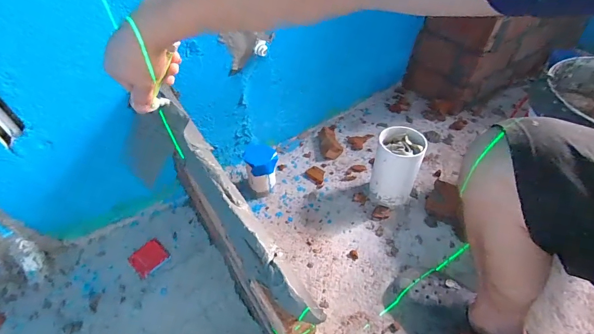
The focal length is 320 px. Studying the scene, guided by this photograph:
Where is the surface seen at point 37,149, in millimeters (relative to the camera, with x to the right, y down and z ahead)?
(-509, -35, 637)

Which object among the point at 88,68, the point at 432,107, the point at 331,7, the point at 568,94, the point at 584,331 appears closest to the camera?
the point at 331,7

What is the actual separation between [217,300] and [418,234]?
506 mm

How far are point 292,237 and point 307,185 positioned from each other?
171 mm

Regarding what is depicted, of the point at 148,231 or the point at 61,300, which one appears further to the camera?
the point at 148,231

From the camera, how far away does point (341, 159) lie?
0.994 meters

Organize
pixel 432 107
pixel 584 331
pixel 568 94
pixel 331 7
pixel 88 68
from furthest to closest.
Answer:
pixel 432 107 → pixel 568 94 → pixel 584 331 → pixel 88 68 → pixel 331 7

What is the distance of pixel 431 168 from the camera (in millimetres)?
968

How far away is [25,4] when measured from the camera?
49.3 cm

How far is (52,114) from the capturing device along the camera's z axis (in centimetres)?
61.0

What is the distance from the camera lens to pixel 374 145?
1.025 m

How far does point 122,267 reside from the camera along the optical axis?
760mm

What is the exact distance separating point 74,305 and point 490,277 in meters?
0.795

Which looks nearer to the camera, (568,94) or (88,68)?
(88,68)

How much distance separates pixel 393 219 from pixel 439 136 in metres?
0.390

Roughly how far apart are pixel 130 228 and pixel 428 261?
74.5 cm

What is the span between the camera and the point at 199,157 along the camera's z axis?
19.87 inches

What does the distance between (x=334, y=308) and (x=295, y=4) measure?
23.96 inches

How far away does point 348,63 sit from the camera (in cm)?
107.9

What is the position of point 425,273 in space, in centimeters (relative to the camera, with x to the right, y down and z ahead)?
(28.0, 23.2, 70.4)

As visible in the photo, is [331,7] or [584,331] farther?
[584,331]

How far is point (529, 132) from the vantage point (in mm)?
344

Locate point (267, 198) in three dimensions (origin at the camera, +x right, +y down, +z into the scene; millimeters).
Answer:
(-81, 86, 896)
